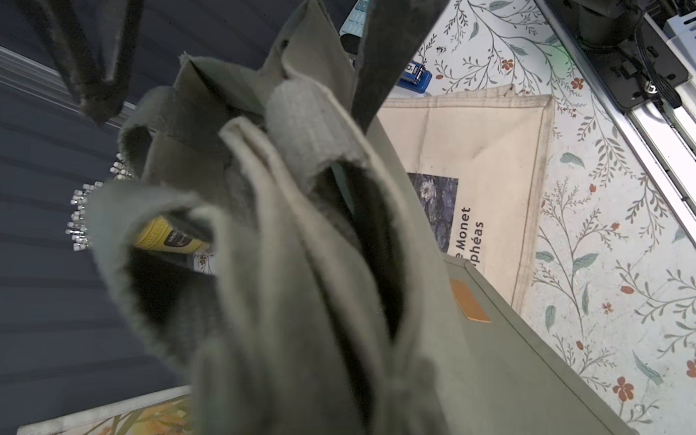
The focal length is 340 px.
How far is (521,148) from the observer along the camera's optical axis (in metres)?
0.36

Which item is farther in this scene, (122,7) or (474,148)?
(474,148)

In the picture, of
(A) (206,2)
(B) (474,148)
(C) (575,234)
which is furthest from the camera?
(A) (206,2)

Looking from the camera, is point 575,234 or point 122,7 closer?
point 122,7

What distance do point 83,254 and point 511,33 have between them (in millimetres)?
706

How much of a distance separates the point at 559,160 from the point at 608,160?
0.161 ft

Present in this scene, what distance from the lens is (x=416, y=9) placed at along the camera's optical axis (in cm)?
8.3

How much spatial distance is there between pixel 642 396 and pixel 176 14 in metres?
0.77

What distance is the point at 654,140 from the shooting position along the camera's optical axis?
31.2 cm

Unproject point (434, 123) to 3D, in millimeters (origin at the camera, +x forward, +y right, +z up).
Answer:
(426, 115, 116)

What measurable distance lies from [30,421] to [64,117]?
1.415ft

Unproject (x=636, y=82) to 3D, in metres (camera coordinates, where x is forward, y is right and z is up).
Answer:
(0.323, 0.322, 0.141)

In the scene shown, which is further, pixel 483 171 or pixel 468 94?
pixel 468 94

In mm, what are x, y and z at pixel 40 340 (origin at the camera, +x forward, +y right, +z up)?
(522, -391, -145)

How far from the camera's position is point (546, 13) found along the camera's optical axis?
1.309ft

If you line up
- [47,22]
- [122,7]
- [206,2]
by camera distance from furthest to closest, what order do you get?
[206,2]
[122,7]
[47,22]

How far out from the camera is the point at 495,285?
364 millimetres

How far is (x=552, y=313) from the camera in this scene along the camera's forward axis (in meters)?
0.34

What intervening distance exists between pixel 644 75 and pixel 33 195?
827mm

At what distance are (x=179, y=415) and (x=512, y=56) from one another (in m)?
0.61

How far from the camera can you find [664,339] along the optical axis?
0.29 metres

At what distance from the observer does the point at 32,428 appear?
39.7cm

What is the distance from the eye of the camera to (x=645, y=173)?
0.31m
